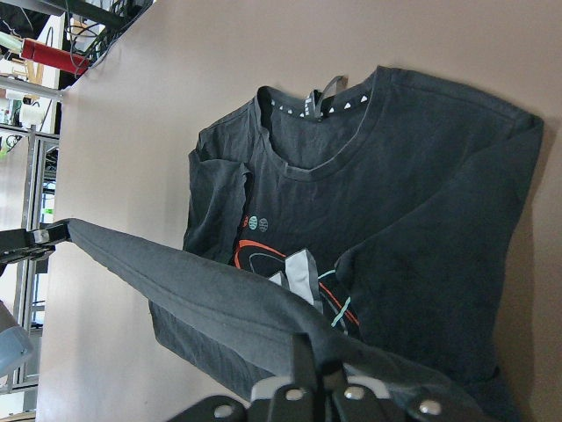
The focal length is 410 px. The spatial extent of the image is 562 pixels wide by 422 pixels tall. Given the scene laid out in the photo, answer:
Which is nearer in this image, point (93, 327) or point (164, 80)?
point (164, 80)

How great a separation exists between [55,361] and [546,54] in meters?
1.458

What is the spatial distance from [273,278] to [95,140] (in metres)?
0.931

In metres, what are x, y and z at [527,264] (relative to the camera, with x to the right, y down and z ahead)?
(0.180, 0.040, 0.298)

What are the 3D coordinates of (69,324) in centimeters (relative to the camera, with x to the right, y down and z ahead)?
(-63.1, 34.3, 120.6)

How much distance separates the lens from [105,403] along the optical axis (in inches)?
35.67

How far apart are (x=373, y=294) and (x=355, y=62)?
24.7cm

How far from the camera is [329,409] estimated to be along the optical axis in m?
0.113

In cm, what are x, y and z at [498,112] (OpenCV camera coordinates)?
(16.9, -7.6, 31.6)

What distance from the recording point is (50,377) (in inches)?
51.36

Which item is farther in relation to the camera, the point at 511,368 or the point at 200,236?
the point at 200,236

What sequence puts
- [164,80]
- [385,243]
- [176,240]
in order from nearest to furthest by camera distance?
[385,243] < [176,240] < [164,80]

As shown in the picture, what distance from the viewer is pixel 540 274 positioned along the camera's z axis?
29.1cm

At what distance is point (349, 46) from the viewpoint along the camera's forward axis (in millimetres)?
450

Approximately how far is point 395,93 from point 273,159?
0.185 meters

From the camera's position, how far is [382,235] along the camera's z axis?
0.384 meters

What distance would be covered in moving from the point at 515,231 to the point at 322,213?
190mm

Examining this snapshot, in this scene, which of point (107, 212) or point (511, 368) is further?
point (107, 212)

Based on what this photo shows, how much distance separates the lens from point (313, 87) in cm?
49.0

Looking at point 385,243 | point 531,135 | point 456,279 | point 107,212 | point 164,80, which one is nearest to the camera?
point 531,135

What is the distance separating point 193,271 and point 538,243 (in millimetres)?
245

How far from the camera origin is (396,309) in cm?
36.8

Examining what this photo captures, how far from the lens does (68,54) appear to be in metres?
1.444
